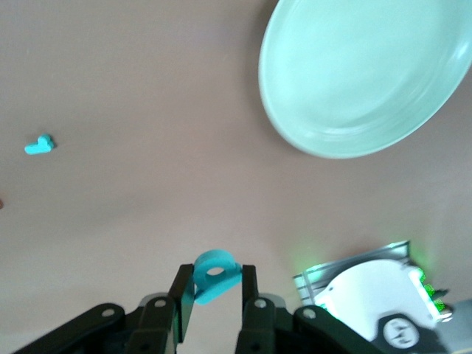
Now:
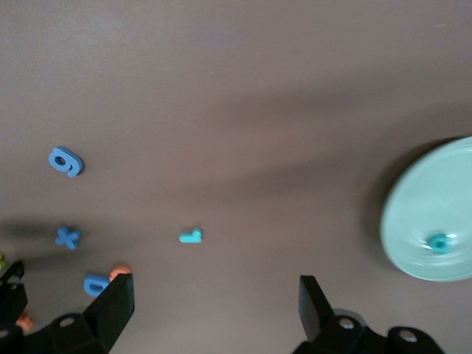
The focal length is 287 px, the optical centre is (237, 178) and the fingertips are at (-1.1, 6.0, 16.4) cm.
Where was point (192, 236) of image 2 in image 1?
[40, 146]
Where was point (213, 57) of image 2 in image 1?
out of view
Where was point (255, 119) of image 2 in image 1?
out of view
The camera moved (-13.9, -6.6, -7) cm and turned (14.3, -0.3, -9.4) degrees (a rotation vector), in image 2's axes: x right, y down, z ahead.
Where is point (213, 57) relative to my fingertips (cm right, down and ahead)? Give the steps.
Match in image 1: out of view, so can't triangulate
Depth ≈ 28.2 cm
Right of the camera = (x - centre x) * depth / focal length = (213 - 237) * 28.2 / 287 = -2.4 cm
Down from the camera = (y - centre y) * depth / focal length = (57 - 178) * 28.2 / 287 = -11.9 cm
From the fingertips = (right, down, depth) - fingertips = (-2.4, -11.9, 28.2) - (-1.1, 6.0, 16.4) = (-1.3, -17.9, 11.8) cm
Is that point where the fingertips would close? no
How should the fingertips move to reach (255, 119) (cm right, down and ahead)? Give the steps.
Match in image 1: out of view, so can't triangulate
Depth ≈ 30.7 cm
Right of the camera = (x - centre x) * depth / focal length = (255 - 237) * 30.7 / 287 = 1.9 cm
Down from the camera = (y - centre y) * depth / focal length = (119 - 178) * 30.7 / 287 = -6.3 cm
From the fingertips = (right, down, depth) - fingertips = (1.9, -6.3, 30.7) - (-1.1, 6.0, 16.4) = (3.0, -12.3, 14.3) cm
Is that point where the fingertips would close? no
